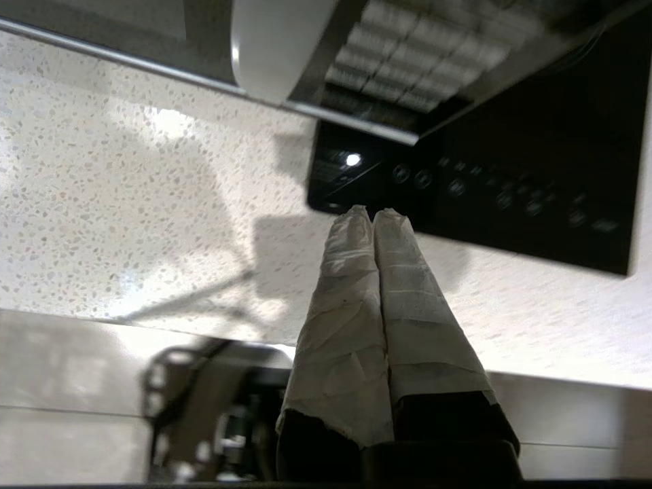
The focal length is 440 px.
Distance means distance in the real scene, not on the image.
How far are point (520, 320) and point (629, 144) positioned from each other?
20.7cm

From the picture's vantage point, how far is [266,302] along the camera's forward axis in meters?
0.322

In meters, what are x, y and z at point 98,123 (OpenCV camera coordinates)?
(-0.156, -0.083, 0.302)

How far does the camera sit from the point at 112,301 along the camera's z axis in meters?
0.297

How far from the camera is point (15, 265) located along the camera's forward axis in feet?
0.933

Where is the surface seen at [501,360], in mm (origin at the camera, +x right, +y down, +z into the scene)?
(145, 96, 360)

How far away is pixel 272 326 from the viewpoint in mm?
322

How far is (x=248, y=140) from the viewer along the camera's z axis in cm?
32.9

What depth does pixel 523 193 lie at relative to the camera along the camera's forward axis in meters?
0.378

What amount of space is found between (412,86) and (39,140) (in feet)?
0.805

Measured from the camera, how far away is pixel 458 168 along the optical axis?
365mm

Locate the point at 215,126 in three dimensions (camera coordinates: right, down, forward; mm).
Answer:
(-80, -86, 323)

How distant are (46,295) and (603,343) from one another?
0.448 meters

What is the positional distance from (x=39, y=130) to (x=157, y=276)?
12.4 centimetres

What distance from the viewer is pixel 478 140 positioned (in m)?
0.371

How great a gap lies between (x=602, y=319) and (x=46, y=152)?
0.465m

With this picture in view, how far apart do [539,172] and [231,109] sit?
0.266 meters

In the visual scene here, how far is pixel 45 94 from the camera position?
0.296 meters
